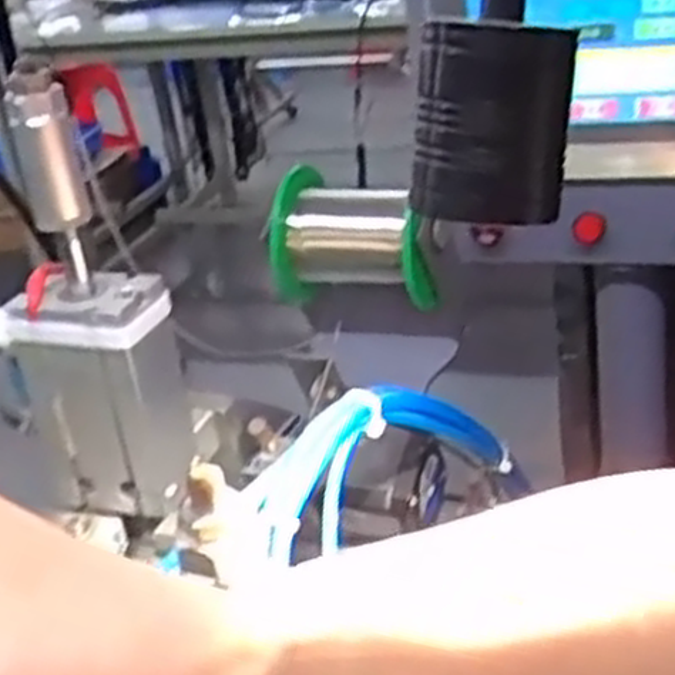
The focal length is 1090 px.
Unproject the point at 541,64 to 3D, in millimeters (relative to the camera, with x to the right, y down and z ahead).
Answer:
(50, -67, 267)

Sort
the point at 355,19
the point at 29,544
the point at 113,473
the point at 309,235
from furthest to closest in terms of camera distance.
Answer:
1. the point at 355,19
2. the point at 309,235
3. the point at 113,473
4. the point at 29,544

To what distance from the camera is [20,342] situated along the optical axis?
411 millimetres

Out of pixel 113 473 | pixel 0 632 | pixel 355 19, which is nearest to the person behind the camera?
pixel 0 632

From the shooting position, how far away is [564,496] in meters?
0.334

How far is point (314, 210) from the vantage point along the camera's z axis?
0.540 m

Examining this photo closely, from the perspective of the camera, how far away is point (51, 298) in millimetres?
410

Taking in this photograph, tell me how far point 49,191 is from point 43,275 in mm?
42

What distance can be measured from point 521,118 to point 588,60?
334 millimetres

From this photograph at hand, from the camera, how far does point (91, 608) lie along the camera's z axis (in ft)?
0.727

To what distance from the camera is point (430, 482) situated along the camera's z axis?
0.491 meters

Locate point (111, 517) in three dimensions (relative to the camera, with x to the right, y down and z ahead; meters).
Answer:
(-0.090, 0.072, 0.439)

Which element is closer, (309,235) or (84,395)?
(84,395)

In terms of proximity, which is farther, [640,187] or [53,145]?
[640,187]

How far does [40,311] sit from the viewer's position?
1.319 feet

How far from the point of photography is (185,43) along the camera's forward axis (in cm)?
262.7

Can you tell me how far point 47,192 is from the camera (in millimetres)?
388

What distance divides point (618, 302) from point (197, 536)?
41.6 cm

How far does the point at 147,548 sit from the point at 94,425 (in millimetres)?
64

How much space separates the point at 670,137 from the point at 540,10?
0.322ft

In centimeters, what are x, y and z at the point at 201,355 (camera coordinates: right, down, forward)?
(-33.4, 4.3, 268.5)

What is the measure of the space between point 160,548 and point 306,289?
15.9 cm

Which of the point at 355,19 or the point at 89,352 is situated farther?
the point at 355,19
